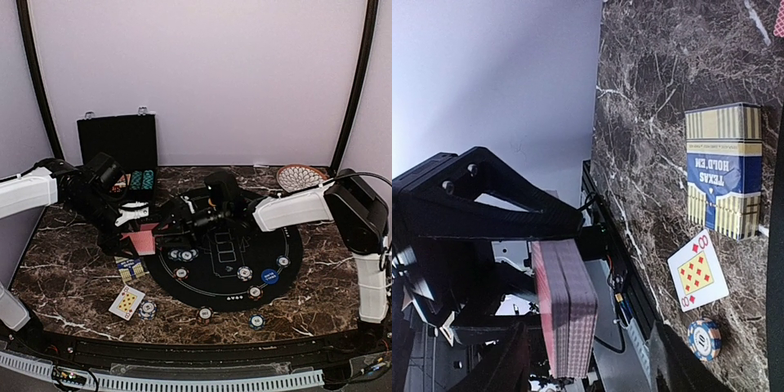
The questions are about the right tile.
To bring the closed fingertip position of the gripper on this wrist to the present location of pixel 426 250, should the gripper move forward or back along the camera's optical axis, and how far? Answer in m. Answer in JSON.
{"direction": "forward", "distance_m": 0.030}

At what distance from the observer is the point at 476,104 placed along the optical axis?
1.635 ft

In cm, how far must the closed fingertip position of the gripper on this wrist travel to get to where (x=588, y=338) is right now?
0.7

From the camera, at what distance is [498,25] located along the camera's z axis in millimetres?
422

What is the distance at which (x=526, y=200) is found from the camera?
0.14m

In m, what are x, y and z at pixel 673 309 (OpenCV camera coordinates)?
(0.099, 0.132, 0.296)

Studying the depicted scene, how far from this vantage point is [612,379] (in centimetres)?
57.2

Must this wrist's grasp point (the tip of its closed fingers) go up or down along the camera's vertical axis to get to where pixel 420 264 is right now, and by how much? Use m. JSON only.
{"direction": "up", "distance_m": 0.018}

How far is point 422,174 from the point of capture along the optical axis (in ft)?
0.40

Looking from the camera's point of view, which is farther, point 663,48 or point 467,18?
point 467,18

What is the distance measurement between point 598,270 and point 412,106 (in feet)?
1.69

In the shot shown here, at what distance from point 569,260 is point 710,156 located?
0.445ft

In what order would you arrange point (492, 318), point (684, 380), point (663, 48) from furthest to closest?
point (663, 48) > point (492, 318) > point (684, 380)

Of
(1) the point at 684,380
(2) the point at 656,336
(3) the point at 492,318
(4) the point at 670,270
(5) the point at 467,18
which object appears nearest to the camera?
(1) the point at 684,380

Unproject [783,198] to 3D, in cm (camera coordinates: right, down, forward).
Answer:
(12.0, 0.2, 14.3)

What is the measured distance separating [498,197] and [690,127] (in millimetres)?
153

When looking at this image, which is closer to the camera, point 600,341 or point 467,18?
point 467,18

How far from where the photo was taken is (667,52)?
0.830 ft

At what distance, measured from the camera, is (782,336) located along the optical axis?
0.14 metres

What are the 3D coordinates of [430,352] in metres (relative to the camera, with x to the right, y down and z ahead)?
(-2.732, 2.712, 3.808)

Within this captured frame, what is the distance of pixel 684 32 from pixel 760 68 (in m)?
0.10

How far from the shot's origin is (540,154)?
0.60m

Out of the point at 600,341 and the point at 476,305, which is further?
the point at 600,341

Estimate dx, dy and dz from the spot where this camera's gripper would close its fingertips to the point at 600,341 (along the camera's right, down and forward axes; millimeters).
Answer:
(31, 311, 543)

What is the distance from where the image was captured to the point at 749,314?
0.580 ft

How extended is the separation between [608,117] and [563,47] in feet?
0.57

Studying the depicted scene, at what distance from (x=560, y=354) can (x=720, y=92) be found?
0.674ft
